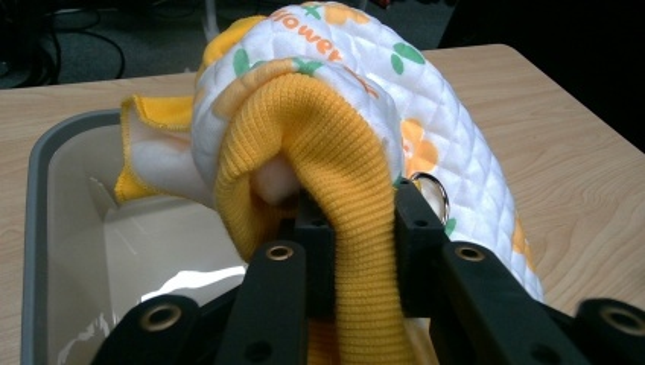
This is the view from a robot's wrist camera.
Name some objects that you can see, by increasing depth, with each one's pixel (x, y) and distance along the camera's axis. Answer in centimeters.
- gray plastic bin: [90, 257], 21.5 cm
- black cable: [41, 64], 114.8 cm
- black cable: [58, 50], 123.5 cm

